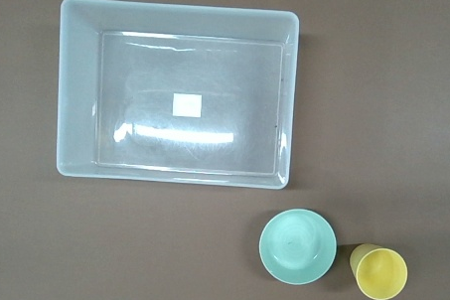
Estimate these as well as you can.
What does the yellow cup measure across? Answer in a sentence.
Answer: Side to side, the width of the yellow cup is about 0.075 metres.
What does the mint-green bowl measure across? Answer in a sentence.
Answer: Side to side, the width of the mint-green bowl is about 0.121 metres.
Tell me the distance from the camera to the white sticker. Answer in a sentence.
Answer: Seen from the camera, the white sticker lies at a depth of 0.622 metres.
